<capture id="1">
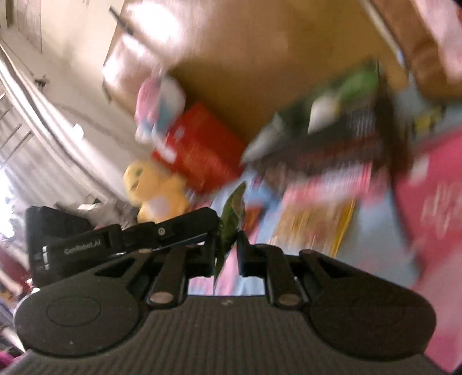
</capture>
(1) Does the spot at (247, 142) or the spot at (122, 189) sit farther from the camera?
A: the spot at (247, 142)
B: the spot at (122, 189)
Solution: B: the spot at (122, 189)
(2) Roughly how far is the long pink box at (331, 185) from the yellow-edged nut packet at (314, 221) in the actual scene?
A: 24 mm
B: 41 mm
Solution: B: 41 mm
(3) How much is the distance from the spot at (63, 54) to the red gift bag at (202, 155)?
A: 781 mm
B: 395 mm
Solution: A: 781 mm
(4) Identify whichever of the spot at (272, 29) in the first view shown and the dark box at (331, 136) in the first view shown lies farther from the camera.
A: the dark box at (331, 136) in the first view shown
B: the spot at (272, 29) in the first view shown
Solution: B: the spot at (272, 29) in the first view shown
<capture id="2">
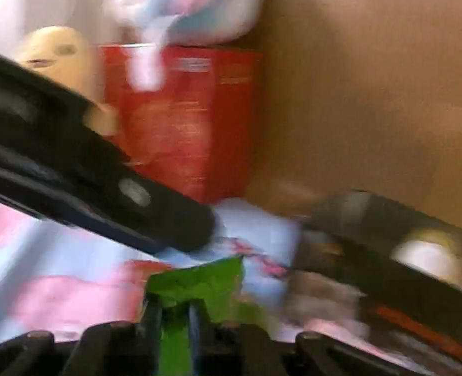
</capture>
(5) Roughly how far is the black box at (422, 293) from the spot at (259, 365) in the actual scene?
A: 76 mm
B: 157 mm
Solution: B: 157 mm
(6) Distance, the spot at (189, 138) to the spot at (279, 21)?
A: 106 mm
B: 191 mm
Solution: B: 191 mm
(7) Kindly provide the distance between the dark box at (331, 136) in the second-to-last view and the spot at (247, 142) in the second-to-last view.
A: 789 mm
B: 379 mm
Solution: B: 379 mm
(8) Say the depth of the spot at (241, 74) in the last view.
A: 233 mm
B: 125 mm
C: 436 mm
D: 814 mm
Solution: C: 436 mm
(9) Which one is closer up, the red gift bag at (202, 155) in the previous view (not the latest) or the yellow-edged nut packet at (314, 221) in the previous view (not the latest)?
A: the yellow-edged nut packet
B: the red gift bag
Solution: A: the yellow-edged nut packet
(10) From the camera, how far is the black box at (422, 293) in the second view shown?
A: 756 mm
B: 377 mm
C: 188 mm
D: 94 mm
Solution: C: 188 mm
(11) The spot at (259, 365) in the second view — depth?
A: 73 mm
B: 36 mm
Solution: A: 73 mm
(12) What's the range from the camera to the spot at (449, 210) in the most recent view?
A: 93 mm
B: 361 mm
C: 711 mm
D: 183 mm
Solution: B: 361 mm
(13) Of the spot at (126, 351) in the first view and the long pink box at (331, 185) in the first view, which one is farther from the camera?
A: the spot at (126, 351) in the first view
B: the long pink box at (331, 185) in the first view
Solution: B: the long pink box at (331, 185) in the first view
